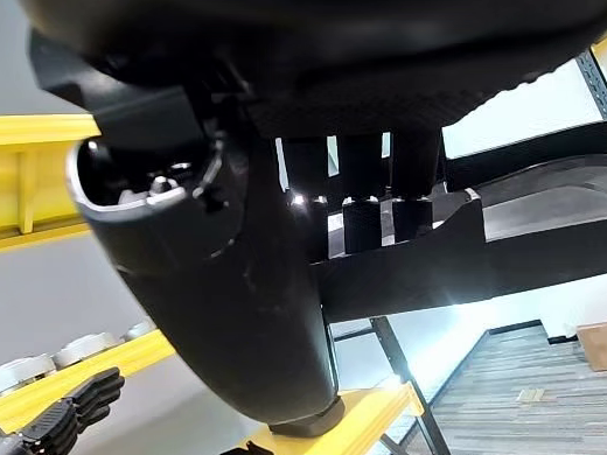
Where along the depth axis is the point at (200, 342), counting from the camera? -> Approximately 2.5 in
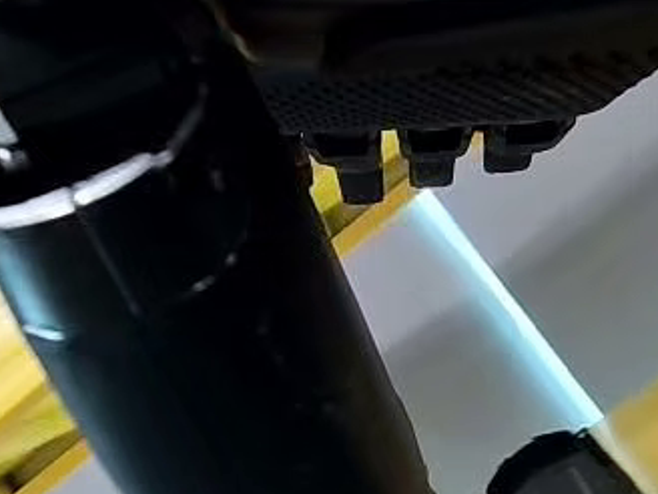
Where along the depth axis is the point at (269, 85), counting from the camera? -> Approximately 2.5 in
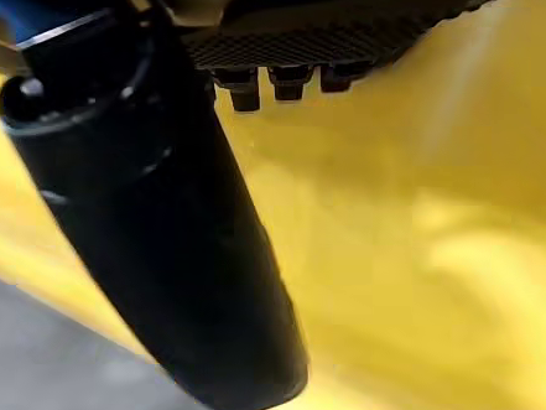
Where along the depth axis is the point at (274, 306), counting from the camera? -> Approximately 3.4 in
